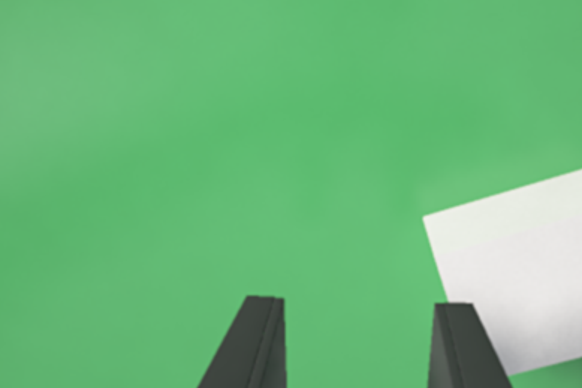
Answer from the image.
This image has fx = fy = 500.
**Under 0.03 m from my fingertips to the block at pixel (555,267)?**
No.

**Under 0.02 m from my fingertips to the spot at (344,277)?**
No.

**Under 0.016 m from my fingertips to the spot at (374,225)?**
No.

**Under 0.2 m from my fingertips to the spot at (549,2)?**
Yes.

